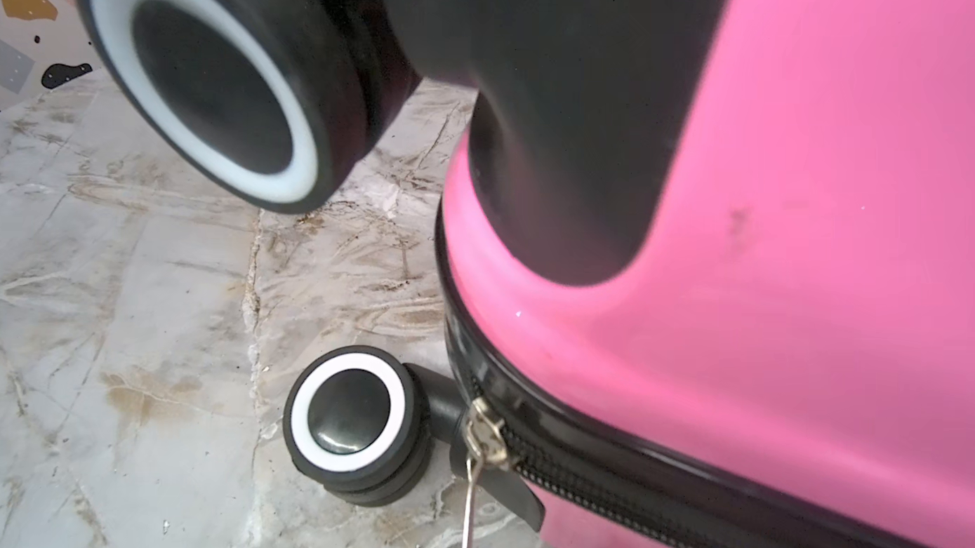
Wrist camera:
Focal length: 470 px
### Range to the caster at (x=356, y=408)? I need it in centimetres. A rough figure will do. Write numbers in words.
Nineteen centimetres

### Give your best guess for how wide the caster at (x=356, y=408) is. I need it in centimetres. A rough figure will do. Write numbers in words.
Seven centimetres

